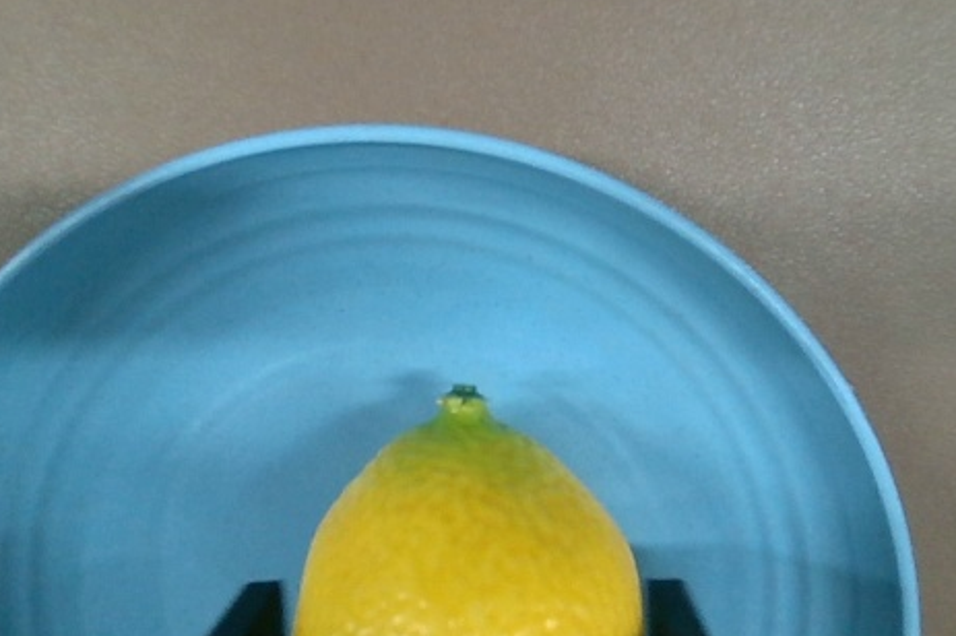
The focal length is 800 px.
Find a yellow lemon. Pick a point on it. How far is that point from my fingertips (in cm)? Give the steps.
Where the fingertips would meet: at (466, 606), depth ≈ 16.4 cm
Yellow lemon: at (467, 601), depth ≈ 10.8 cm
Forward = object depth - fingertip depth = 10.8 - 16.4 = -5.6 cm
Right of the fingertips ≈ 0.4 cm
Down from the fingertips ≈ -2.1 cm
Total distance = √(forward² + right² + down²) = √((-5.6)² + 0.4² + (-2.1)²) = 6.0 cm
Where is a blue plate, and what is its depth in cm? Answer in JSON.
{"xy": [166, 376], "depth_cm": 15.2}
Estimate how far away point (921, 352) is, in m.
0.164
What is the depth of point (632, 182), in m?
0.160
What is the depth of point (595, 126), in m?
0.159
